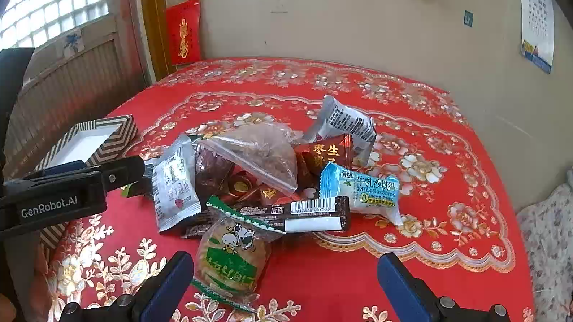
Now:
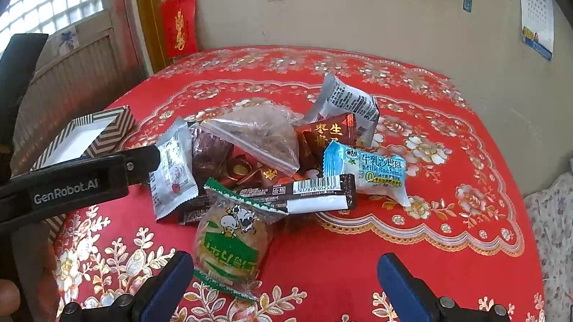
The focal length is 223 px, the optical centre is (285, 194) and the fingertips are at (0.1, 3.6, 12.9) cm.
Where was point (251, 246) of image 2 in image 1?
[250, 262]
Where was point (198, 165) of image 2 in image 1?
[200, 182]
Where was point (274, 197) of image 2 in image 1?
[273, 216]
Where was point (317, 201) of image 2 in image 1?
[313, 221]
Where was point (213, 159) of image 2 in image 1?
[215, 177]
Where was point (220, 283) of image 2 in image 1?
[221, 295]
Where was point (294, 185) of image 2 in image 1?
[292, 205]
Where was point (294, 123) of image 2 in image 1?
[294, 142]
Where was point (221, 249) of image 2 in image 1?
[222, 264]
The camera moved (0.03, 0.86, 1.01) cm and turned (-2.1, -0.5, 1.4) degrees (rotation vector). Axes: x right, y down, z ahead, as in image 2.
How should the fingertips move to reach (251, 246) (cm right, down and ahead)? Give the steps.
Same point in image 1: (250, 262)
Lens distortion: small
Corrected for the turn = (250, 262) rotated by (2.1, 0.5, -1.4) degrees = (254, 254)
Disparity in y = 254 − 246 = 8 px, too small to triangulate
Depth by eye ≈ 13.2 cm
Right of the camera = (x − centre x) × depth / focal length = (251 − 285) × 13.2 / 223 = -2.0 cm
Down from the camera = (y − centre y) × depth / focal length = (246 − 194) × 13.2 / 223 = 3.1 cm
Offset = (right, down, depth) − fingertips = (-2.0, 3.1, 13.2) − (0.1, 3.6, 12.9) = (-2.1, -0.5, 0.3) cm
Between the fingers? maybe
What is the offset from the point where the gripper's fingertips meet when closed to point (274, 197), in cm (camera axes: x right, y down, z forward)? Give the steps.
Same point in image 1: (273, 216)
Lens distortion: small
Corrected for the turn = (273, 216) rotated by (2.1, 0.5, -1.4) degrees = (275, 208)
Disparity in y = 208 − 197 = 11 px
Pixels from centre = 208 − 194 = 14 px
Depth = (focal length × move down − pixels from centre × move ahead) / disparity = (223 × 0.86 − 14 × 1.01) / 11 = (191.78 − 14.14) / 11 = 177.64 / 11 = 16.1 cm
Right of the camera = (x − centre x) × depth / focal length = (274 − 285) × 16.1 / 223 = -0.8 cm
Down from the camera = (y − centre y) × depth / focal length = (197 − 194) × 16.1 / 223 = 0.2 cm
Offset = (right, down, depth) − fingertips = (-0.8, 0.2, 16.1) − (0.1, 3.6, 12.9) = (-0.9, -3.4, 3.2) cm
Between the fingers? no
